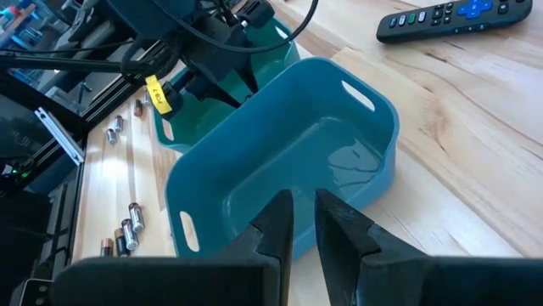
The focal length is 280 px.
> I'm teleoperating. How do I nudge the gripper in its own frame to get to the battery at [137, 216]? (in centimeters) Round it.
It's 21 cm to the left, 16 cm down and 24 cm forward.
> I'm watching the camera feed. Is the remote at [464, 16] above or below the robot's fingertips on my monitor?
The remote at [464, 16] appears above the robot's fingertips in the 2D image.
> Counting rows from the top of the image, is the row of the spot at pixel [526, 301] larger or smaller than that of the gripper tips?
The row number is larger for the spot at pixel [526, 301].
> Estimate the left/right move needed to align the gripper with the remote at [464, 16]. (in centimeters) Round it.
Roughly 18 cm to the right.
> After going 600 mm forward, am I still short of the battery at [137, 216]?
no
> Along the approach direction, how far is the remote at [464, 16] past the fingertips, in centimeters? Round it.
22 cm along the approach axis.
